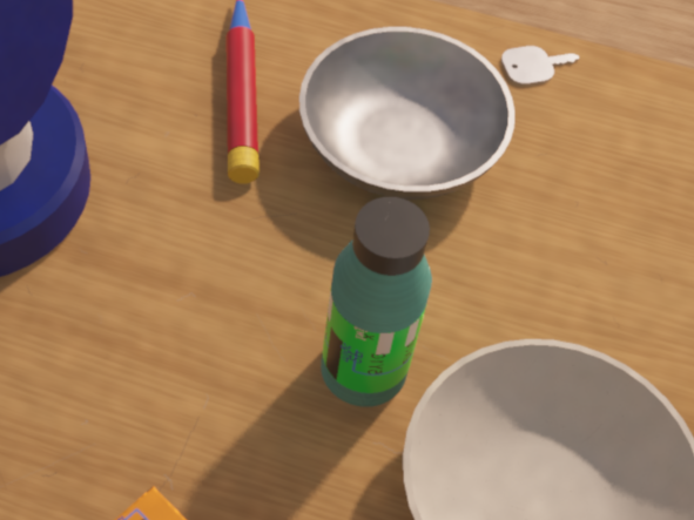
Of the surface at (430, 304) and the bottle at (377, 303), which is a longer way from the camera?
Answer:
It would be the surface at (430, 304).
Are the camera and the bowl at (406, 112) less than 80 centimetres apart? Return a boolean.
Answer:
True
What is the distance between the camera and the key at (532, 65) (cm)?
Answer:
Somewhere near 66.5 centimetres.
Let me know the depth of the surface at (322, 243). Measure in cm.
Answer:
It's about 58.6 centimetres away.
